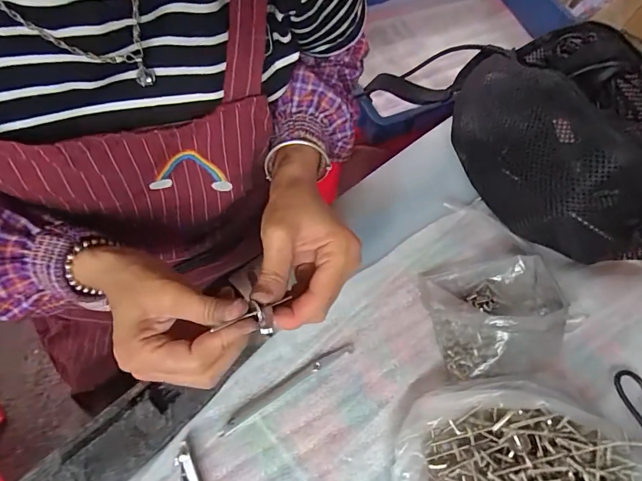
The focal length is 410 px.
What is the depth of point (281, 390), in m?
0.335
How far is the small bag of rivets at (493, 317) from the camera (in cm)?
35.7
